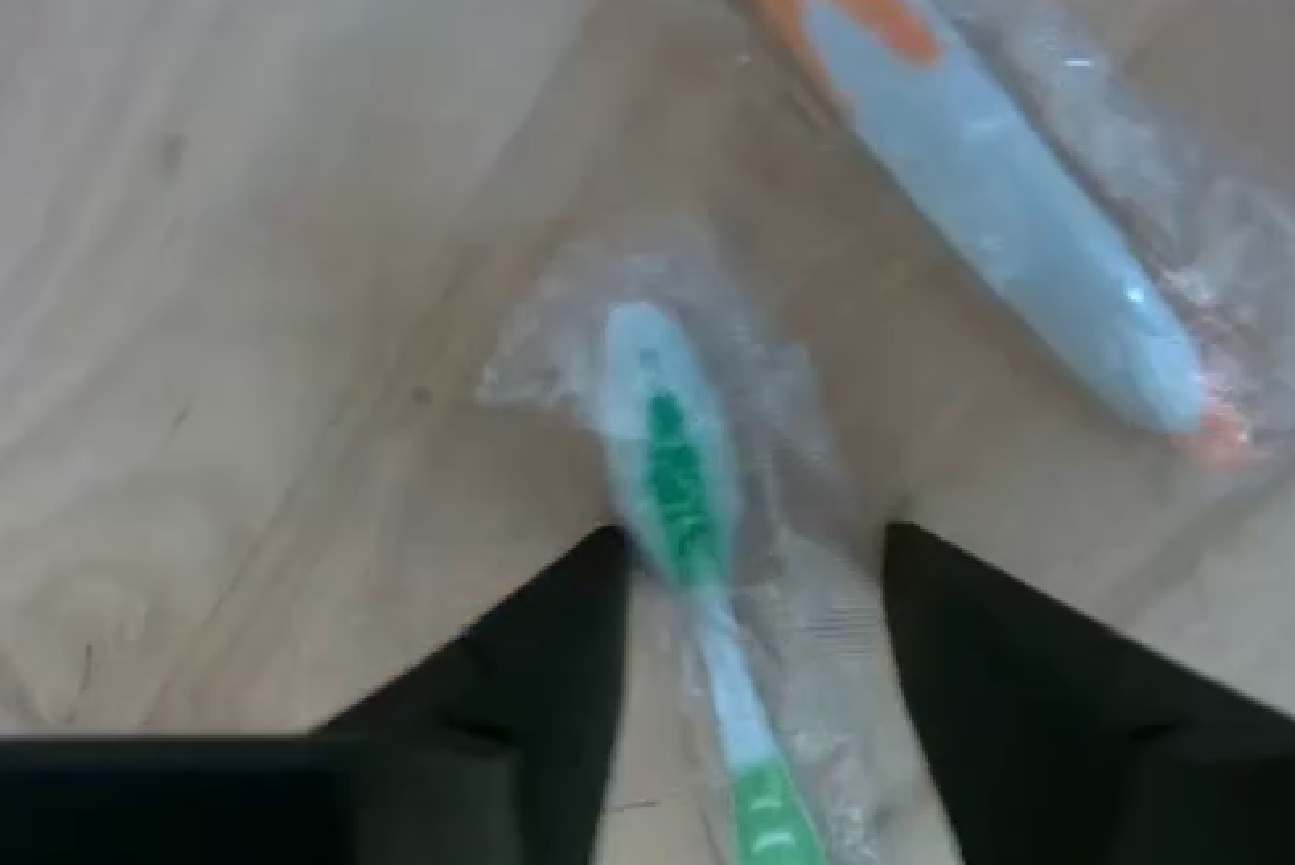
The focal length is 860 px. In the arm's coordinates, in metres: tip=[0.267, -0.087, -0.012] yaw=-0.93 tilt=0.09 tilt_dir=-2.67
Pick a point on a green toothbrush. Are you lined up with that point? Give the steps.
Green toothbrush: at (669, 448)
Going straight down, the gripper lands at: (751, 555)
Gap right in the image ≈ -0.010 m
Gap up in the image ≈ 0.016 m
Image right, in the arm's axes = (cos(yaw), sin(yaw)) = (cos(-0.93), sin(-0.93)) = (0.598, -0.802)
Image up, in the arm's axes = (-sin(yaw), cos(yaw)) = (0.802, 0.598)
Move = gap right * image right + gap up * image up = -0.010 * (0.598, -0.802) + 0.016 * (0.802, 0.598) = (0.007, 0.018) m
Target = tip + move = (0.267, -0.087) + (0.007, 0.018) = (0.274, -0.069) m
Distance to move = sqrt(0.007^2 + 0.018^2) = 0.019 m
Lined up (within 0.02 m)? 0.019 < 0.02, so yes
